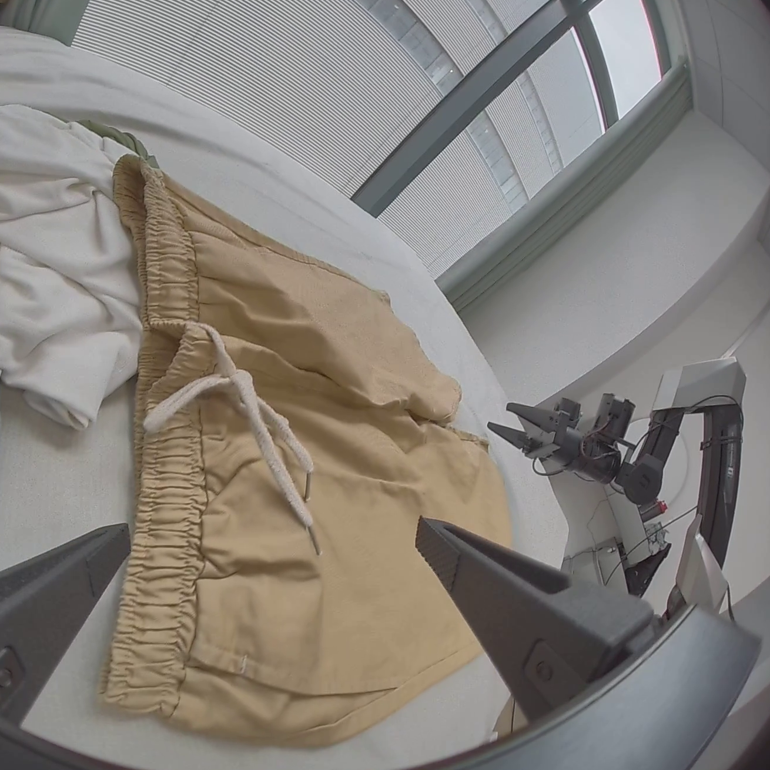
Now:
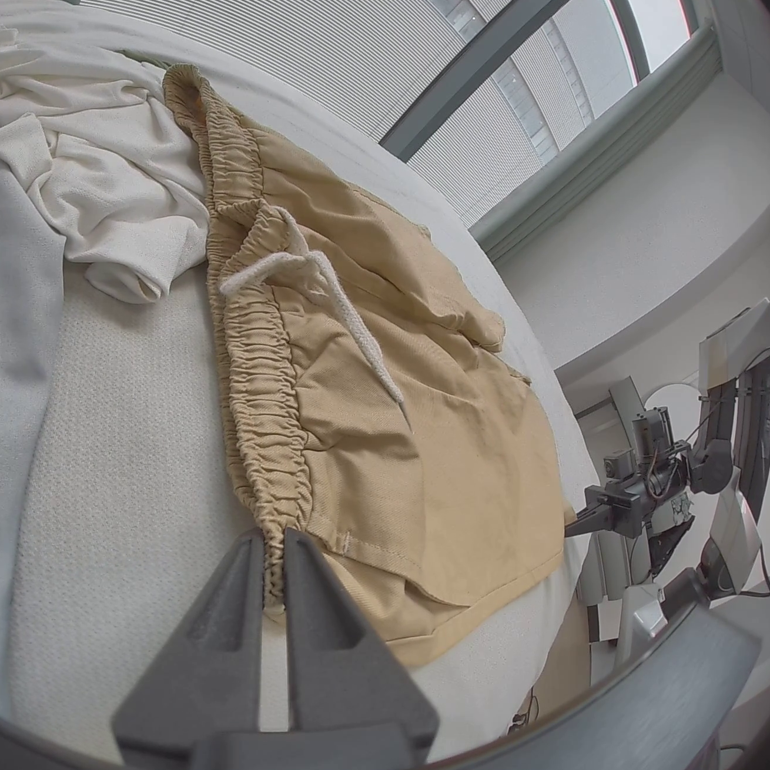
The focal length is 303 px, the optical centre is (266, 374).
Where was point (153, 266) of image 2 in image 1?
[80, 398]
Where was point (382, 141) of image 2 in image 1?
[356, 195]
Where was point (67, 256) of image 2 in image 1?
[4, 383]
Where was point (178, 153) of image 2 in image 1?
[116, 263]
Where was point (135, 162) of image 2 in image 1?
[71, 278]
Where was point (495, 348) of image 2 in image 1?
[447, 419]
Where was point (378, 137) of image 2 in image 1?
[352, 190]
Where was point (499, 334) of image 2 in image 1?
[453, 403]
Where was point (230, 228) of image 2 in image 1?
[164, 339]
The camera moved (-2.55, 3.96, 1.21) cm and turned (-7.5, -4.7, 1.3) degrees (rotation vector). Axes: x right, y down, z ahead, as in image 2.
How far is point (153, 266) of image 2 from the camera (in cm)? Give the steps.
In image 1: (80, 398)
Lens distortion: too large to triangulate
Depth ≈ 11.5 cm
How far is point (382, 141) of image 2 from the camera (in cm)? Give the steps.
In image 1: (356, 195)
Lens distortion: too large to triangulate
Depth ≈ 111.7 cm
